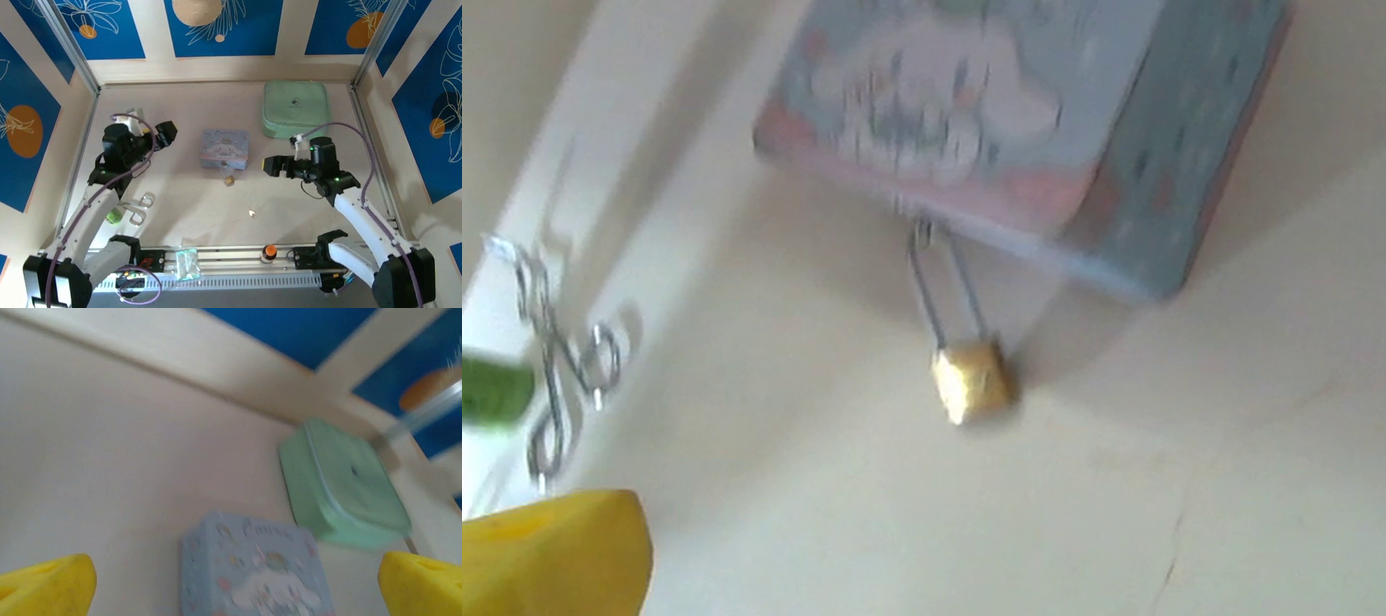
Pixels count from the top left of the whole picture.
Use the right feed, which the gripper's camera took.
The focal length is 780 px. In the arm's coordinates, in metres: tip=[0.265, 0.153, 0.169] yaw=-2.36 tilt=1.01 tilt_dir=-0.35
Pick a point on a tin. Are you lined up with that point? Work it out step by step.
Tin: at (1025, 56)
Spot straight below the gripper: (1343, 567)
Offset right in the picture ≈ -0.054 m
Offset up in the picture ≈ 0.144 m
Picture right, in the arm's axes = (cos(yaw), sin(yaw)) = (cos(-2.36), sin(-2.36)) = (-0.710, -0.704)
Picture up, in the arm's axes = (-sin(yaw), cos(yaw)) = (0.704, -0.710)
Move = offset right × picture right + offset up × picture up = -0.054 × (-0.710, -0.704) + 0.144 × (0.704, -0.710) = (0.140, -0.064) m
Goal = tip + move = (0.265, 0.153) + (0.140, -0.064) = (0.405, 0.089) m
Distance to move = √(0.140² + (-0.064)²) = 0.154 m
Lined up (within 0.02 m)? 0.154 ≥ 0.02, so no
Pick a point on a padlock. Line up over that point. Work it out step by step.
Padlock: at (970, 380)
Spot straight below the gripper: (1343, 567)
Offset right in the picture ≈ -0.117 m
Offset up in the picture ≈ 0.064 m
Picture right, in the arm's axes = (cos(yaw), sin(yaw)) = (cos(-2.36), sin(-2.36)) = (-0.710, -0.704)
Picture up, in the arm's axes = (-sin(yaw), cos(yaw)) = (0.704, -0.710)
Move = offset right × picture right + offset up × picture up = -0.117 × (-0.710, -0.704) + 0.064 × (0.704, -0.710) = (0.128, 0.037) m
Goal = tip + move = (0.265, 0.153) + (0.128, 0.037) = (0.393, 0.190) m
Distance to move = √(0.128² + 0.037²) = 0.133 m
Lined up to begin with (within 0.02 m)? 0.133 ≥ 0.02, so no
